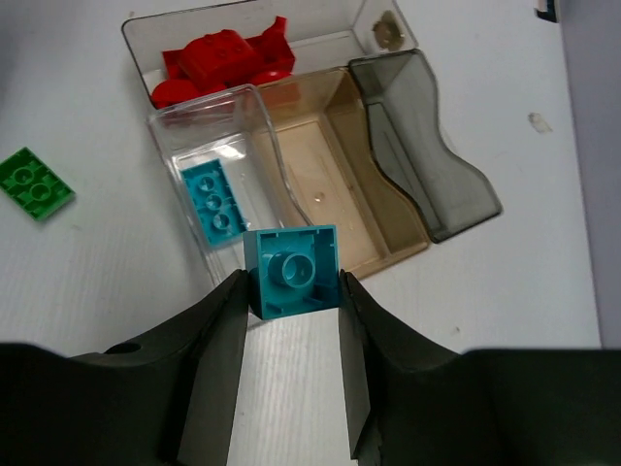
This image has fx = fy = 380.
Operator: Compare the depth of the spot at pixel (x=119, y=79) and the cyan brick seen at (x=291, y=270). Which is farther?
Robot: The spot at pixel (x=119, y=79) is farther.
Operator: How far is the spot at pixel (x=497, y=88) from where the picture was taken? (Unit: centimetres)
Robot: It's 43.0 cm away.
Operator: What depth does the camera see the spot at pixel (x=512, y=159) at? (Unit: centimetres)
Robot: That's 41.1 cm.
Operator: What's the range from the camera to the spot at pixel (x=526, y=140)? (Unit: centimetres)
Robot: I'd estimate 42.3 cm.
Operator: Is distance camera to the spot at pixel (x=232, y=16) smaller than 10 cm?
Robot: no
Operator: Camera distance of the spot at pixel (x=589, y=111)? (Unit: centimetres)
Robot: I'd say 43.3 cm.
